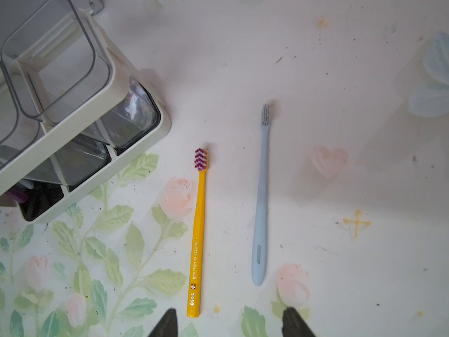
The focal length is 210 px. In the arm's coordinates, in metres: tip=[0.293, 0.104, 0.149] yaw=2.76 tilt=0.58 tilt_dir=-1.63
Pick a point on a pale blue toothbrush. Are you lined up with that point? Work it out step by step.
Pale blue toothbrush: at (259, 243)
Where the gripper would land: (256, 257)
Offset right in the image: about 0.003 m
Offset up in the image: about 0.014 m
Image right, in the arm's axes = (cos(yaw), sin(yaw)) = (cos(2.76), sin(2.76)) = (-0.928, 0.372)
Image up, in the arm's axes = (-sin(yaw), cos(yaw)) = (-0.372, -0.928)
Move = offset right * image right + offset up * image up = 0.003 * (-0.928, 0.372) + 0.014 * (-0.372, -0.928) = (-0.008, -0.012) m
Target = tip + move = (0.293, 0.104) + (-0.008, -0.012) = (0.285, 0.092) m
Length of the move = sqrt((-0.008)^2 + (-0.012)^2) = 0.014 m
Lined up (within 0.02 m)? 0.014 < 0.02, so yes
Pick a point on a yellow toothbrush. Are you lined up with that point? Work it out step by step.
Yellow toothbrush: at (201, 162)
Where the gripper would land: (256, 257)
Offset right in the image: about -0.062 m
Offset up in the image: about 0.097 m
Image right, in the arm's axes = (cos(yaw), sin(yaw)) = (cos(2.76), sin(2.76)) = (-0.928, 0.372)
Image up, in the arm's axes = (-sin(yaw), cos(yaw)) = (-0.372, -0.928)
Move = offset right * image right + offset up * image up = -0.062 * (-0.928, 0.372) + 0.097 * (-0.372, -0.928) = (0.021, -0.113) m
Target = tip + move = (0.293, 0.104) + (0.021, -0.113) = (0.314, -0.009) m
Length of the move = sqrt(0.021^2 + (-0.113)^2) = 0.115 m
Lined up (within 0.02 m)? 0.115 >= 0.02, so no
